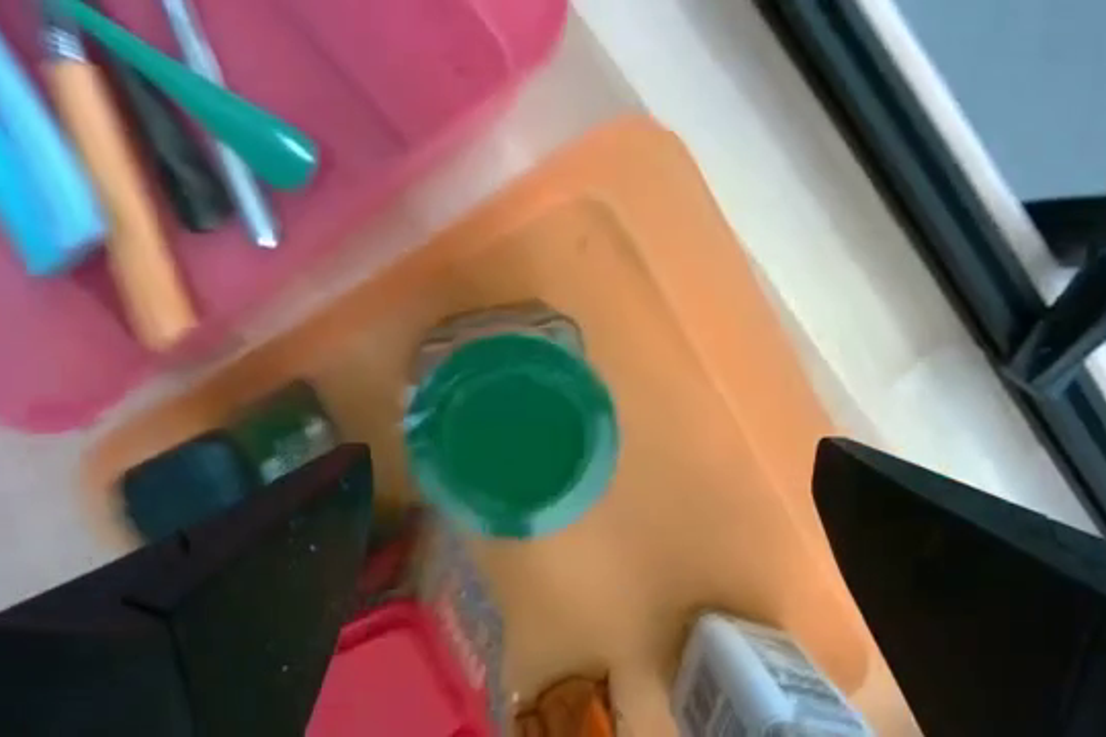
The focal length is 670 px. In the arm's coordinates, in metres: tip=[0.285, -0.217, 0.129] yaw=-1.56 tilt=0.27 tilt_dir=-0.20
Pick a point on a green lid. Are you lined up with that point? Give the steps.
Green lid: pixel (508, 435)
Spot straight below the gripper: (590, 439)
Offset right in the image ≈ -0.017 m
Offset up in the image ≈ 0.001 m
Image right, in the arm's axes = (cos(yaw), sin(yaw)) = (cos(-1.56), sin(-1.56)) = (0.011, -1.000)
Image up, in the arm's axes = (-sin(yaw), cos(yaw)) = (1.000, 0.011)
Move = offset right × image right + offset up × image up = -0.017 × (0.011, -1.000) + 0.001 × (1.000, 0.011) = (0.001, 0.017) m
Goal = tip + move = (0.285, -0.217) + (0.001, 0.017) = (0.286, -0.200) m
Distance to move = √(0.001² + 0.017²) = 0.017 m
Lined up (within 0.02 m)? 0.017 < 0.02, so yes
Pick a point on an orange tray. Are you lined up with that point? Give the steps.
Orange tray: pixel (701, 267)
Spot straight below the gripper: (590, 439)
Offset right in the image ≈ 0.054 m
Offset up in the image ≈ 0.041 m
Image right, in the arm's axes = (cos(yaw), sin(yaw)) = (cos(-1.56), sin(-1.56)) = (0.011, -1.000)
Image up, in the arm's axes = (-sin(yaw), cos(yaw)) = (1.000, 0.011)
Move = offset right × image right + offset up × image up = 0.054 × (0.011, -1.000) + 0.041 × (1.000, 0.011) = (0.042, -0.054) m
Goal = tip + move = (0.285, -0.217) + (0.042, -0.054) = (0.327, -0.271) m
Distance to move = √(0.042² + (-0.054)²) = 0.068 m
Lined up (within 0.02 m)? 0.068 ≥ 0.02, so no
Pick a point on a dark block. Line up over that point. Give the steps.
Dark block: pixel (203, 482)
Spot straight below the gripper: (590, 439)
Offset right in the image ≈ -0.090 m
Offset up in the image ≈ -0.014 m
Image right, in the arm's axes = (cos(yaw), sin(yaw)) = (cos(-1.56), sin(-1.56)) = (0.011, -1.000)
Image up, in the arm's axes = (-sin(yaw), cos(yaw)) = (1.000, 0.011)
Move = offset right × image right + offset up × image up = -0.090 × (0.011, -1.000) + (-0.014) × (1.000, 0.011) = (-0.015, 0.090) m
Goal = tip + move = (0.285, -0.217) + (-0.015, 0.090) = (0.270, -0.127) m
Distance to move = √((-0.015)² + 0.090²) = 0.091 m
Lined up before moving (within 0.02 m)? 0.091 ≥ 0.02, so no
